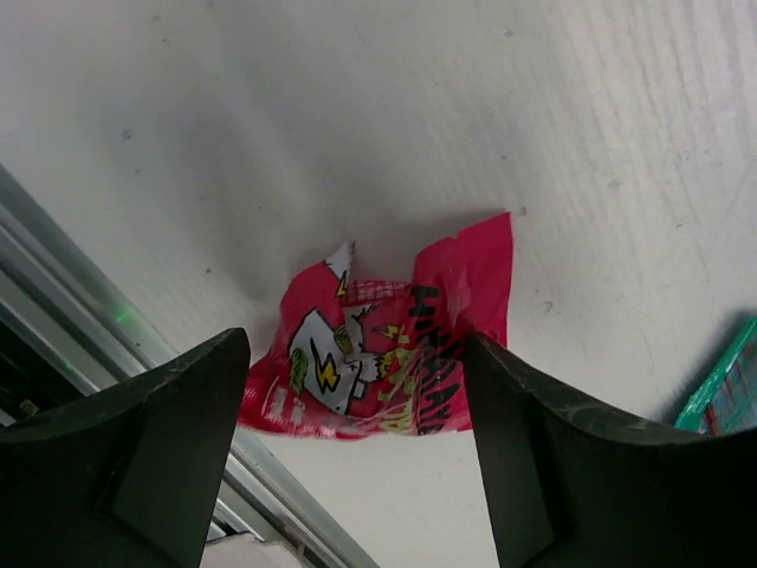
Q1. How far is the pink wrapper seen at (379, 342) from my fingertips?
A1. Around 0.011 meters, I'd say.

